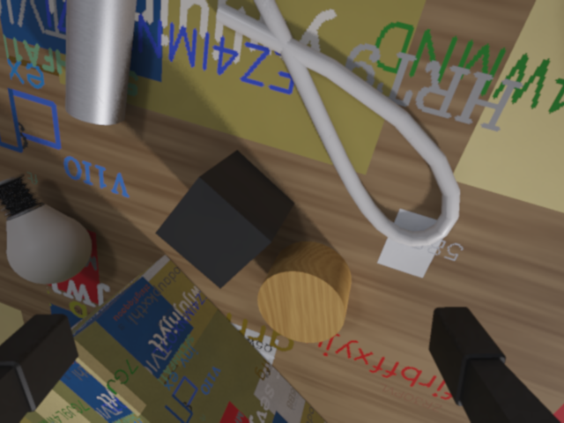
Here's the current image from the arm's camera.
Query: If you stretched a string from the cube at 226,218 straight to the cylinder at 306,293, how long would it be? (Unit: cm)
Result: 4.5 cm
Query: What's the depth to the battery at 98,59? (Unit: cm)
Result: 12.5 cm
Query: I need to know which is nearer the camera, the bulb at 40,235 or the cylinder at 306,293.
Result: the cylinder
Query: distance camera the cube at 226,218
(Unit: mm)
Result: 122 mm
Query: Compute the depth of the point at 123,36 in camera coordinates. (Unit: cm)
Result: 12.6 cm
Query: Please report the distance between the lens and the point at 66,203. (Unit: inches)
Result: 7.4 in
